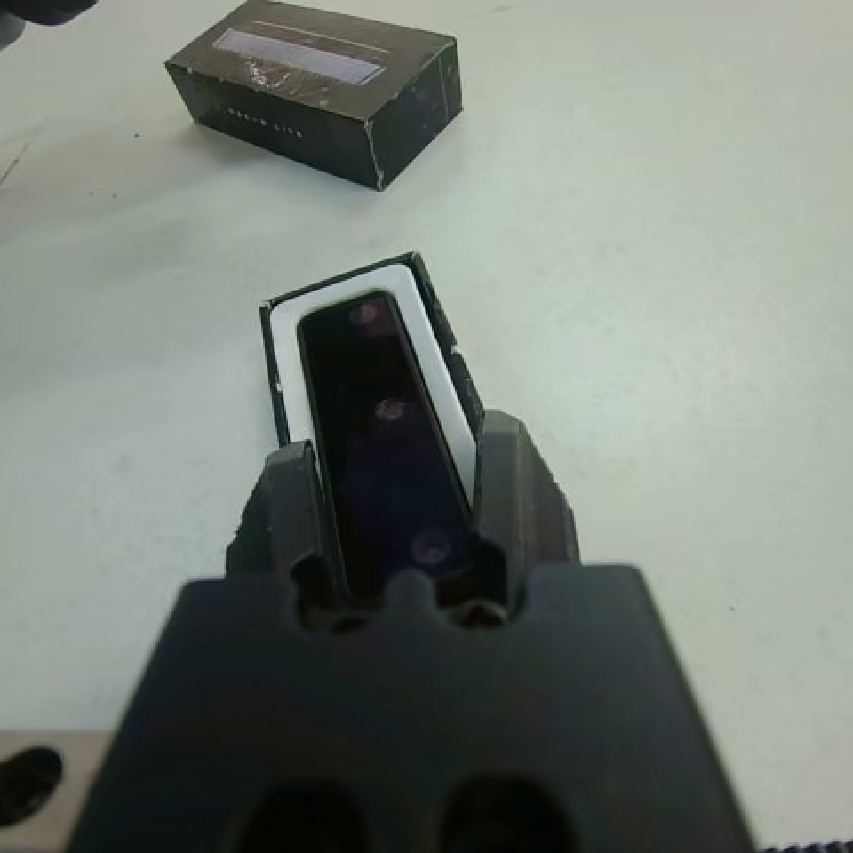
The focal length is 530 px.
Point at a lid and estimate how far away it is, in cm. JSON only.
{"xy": [315, 89], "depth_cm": 17.9}
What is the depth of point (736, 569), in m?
0.11
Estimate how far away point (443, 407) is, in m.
0.12
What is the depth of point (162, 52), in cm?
26.1
